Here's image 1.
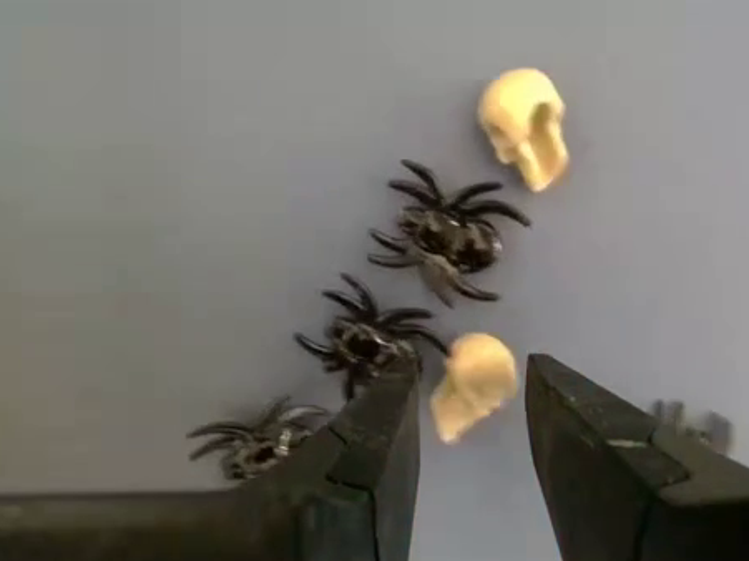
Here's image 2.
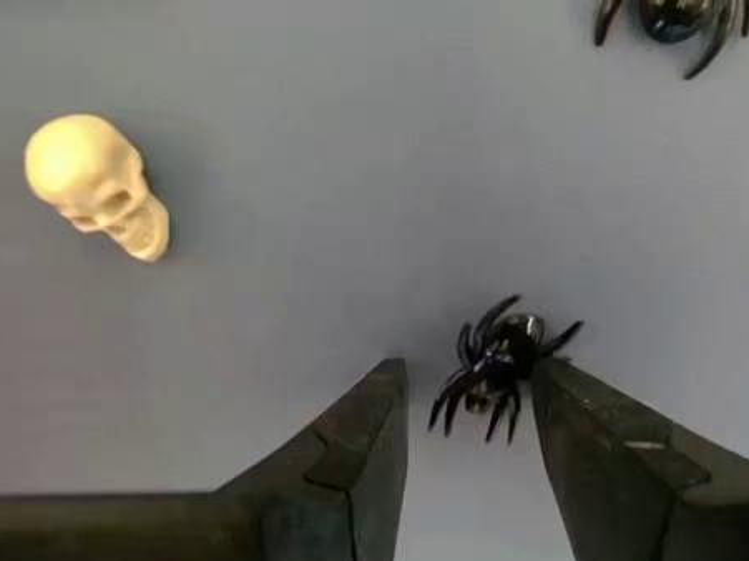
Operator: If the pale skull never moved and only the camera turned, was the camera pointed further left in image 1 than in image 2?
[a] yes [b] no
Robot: a
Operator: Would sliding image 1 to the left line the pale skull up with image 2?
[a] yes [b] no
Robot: a
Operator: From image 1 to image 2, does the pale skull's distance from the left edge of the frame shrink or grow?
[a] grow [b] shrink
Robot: b
